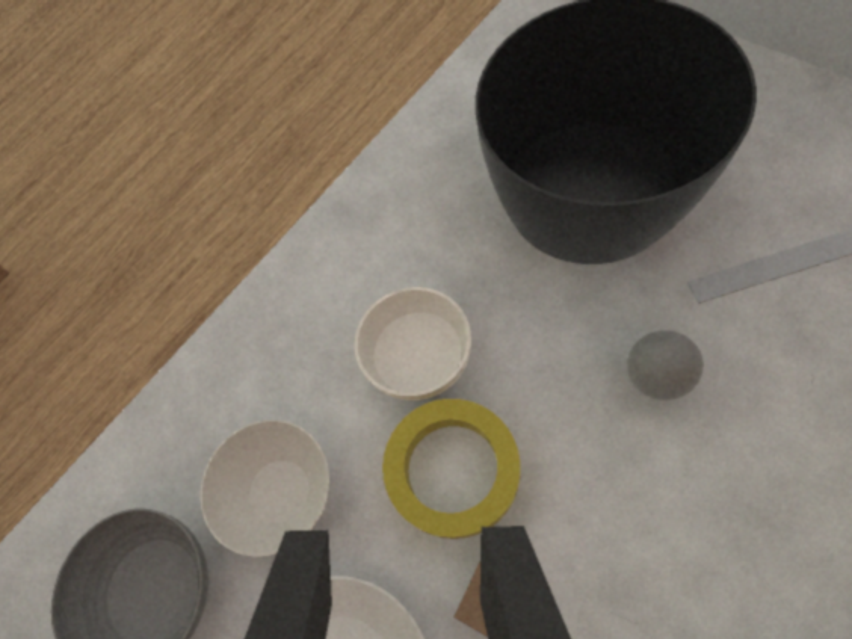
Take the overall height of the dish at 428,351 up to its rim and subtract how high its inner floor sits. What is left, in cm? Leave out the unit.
3.0
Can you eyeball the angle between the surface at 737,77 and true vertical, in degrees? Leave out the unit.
3
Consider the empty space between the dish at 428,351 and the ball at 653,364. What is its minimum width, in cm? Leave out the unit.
12.8
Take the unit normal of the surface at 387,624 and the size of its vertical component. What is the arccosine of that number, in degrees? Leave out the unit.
28
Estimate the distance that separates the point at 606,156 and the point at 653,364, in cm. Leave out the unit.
24.2
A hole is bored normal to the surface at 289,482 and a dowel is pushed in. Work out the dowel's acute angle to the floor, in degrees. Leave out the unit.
90
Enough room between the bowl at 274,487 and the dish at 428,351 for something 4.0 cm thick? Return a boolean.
True
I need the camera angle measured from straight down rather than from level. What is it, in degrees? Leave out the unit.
26
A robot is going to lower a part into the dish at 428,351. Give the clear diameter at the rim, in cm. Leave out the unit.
9.7
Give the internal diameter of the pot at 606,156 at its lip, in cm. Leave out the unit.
20.4
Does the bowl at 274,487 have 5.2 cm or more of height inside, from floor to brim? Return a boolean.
False
